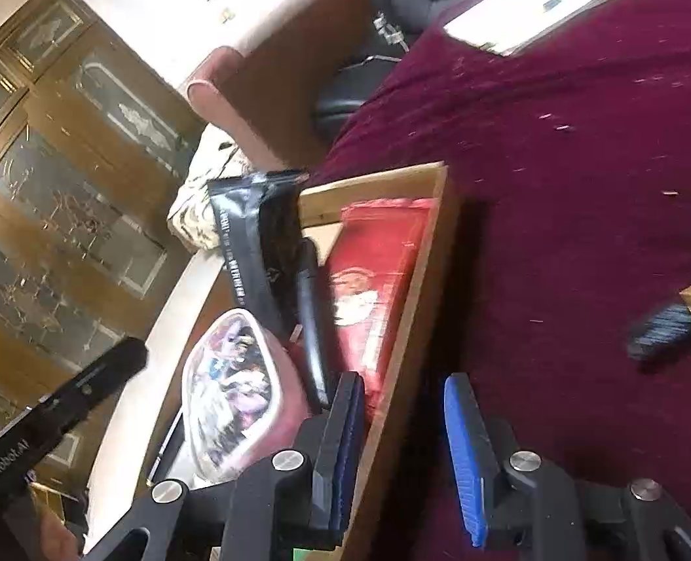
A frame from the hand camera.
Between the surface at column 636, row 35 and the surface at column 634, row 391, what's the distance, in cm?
31.7 centimeters
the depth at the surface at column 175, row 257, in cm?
296.8 centimeters
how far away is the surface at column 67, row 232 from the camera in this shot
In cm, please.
238.0 centimeters
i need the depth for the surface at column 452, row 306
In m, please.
0.226 meters
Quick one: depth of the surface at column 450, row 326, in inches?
8.6 inches
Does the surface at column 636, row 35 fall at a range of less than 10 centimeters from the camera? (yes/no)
no
